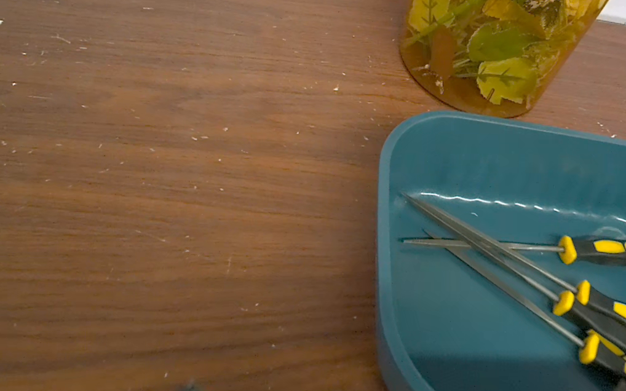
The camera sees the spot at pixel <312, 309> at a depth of 24.1 cm.
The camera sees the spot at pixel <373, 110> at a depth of 32.8 cm.
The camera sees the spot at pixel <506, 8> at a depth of 27.5 cm.
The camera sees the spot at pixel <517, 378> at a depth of 22.4 cm.
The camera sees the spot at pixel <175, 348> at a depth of 22.8 cm.
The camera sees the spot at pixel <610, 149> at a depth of 24.9 cm.
